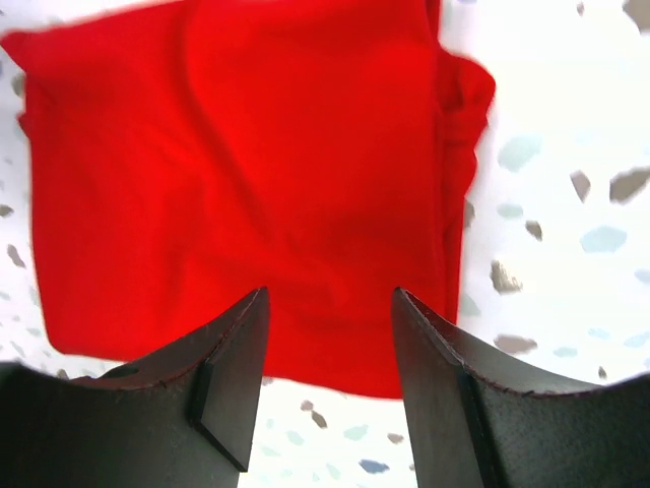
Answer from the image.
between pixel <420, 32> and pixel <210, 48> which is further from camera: pixel <210, 48>
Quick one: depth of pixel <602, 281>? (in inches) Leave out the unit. 7.6
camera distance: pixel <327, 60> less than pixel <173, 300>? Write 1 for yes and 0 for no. 1
